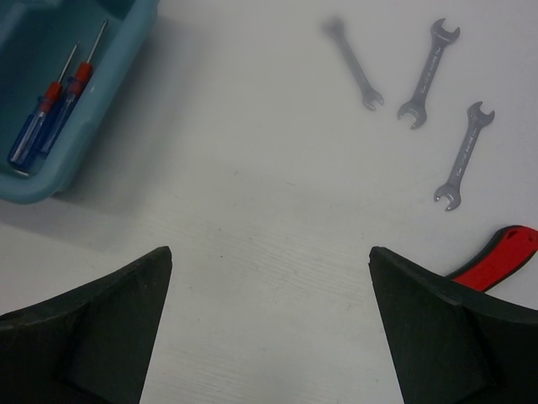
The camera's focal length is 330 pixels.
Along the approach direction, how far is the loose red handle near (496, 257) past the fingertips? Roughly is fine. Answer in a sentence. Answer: Projected onto the approach axis, the distance from the fingertips to the loose red handle near (496, 257) comes to 10 cm.
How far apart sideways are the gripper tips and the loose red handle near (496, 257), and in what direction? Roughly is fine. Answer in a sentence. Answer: Centering the tool tip on the loose red handle near (496, 257) calls for a sideways translation of 23 cm to the right.
